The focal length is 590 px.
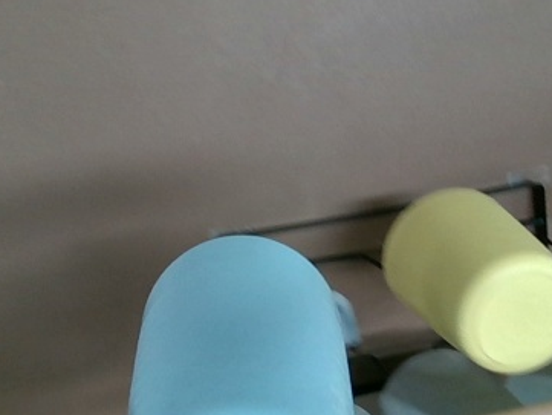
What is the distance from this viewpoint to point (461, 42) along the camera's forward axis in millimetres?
392

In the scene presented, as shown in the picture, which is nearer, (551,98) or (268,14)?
(268,14)

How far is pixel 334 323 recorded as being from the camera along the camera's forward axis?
18.2 centimetres

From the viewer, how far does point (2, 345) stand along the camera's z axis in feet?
1.264

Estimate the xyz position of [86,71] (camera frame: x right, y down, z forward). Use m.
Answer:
(-0.115, -0.082, 0.361)

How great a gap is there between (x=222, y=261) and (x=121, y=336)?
23.1 centimetres

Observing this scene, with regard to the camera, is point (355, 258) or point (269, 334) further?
point (355, 258)

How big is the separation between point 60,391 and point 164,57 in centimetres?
23.1

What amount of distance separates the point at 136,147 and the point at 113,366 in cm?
14.9

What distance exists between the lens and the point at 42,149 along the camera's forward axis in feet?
1.201

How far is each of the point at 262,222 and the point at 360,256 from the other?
73 millimetres

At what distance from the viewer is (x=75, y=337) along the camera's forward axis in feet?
1.285

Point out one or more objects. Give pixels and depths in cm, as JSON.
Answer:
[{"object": "light blue cup", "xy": [237, 388], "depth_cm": 13.7}]

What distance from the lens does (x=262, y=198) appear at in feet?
1.286

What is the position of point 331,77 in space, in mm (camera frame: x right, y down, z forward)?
(35, -83, 384)

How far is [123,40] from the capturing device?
1.186 feet

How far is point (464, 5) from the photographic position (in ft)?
1.271
